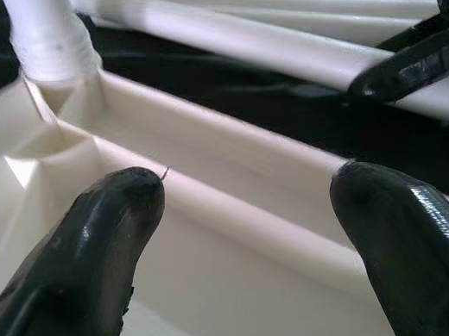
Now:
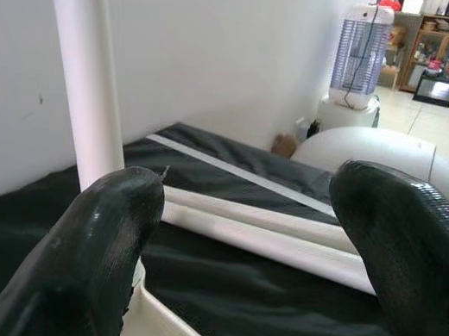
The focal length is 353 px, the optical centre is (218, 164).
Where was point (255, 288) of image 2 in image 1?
[236, 72]
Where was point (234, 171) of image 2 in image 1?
out of view
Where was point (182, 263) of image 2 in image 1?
[148, 60]
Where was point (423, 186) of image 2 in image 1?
on the gripper
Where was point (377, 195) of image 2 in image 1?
on the gripper
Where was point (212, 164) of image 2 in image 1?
out of view
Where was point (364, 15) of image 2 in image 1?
out of view
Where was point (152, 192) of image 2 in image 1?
on the gripper
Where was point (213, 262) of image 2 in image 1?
[184, 55]
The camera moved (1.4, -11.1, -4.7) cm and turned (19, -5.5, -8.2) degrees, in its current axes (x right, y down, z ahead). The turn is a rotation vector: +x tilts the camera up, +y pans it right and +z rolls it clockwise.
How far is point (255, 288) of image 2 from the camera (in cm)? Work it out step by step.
In image 1: (236, 72)
Lens distortion: small
Without the rotation = (236, 72) rotated by (-19, 5.5, 8.2) degrees = (274, 196)
Shift in y = 196 − 288 = -92 px
Pixels from centre = 196 − 164 = 32 px
Depth = (focal length × move down − pixels from centre × move ahead) / shift = (353 × (-11.1) − 32 × (-4.7)) / (-92) = (-3918.3 − (-150.4)) / (-92) = -3767.9 / (-92) = 41.0 cm
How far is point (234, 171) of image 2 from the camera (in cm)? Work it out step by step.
In image 1: out of view, so can't triangulate
Depth by eye ≈ 64.2 cm
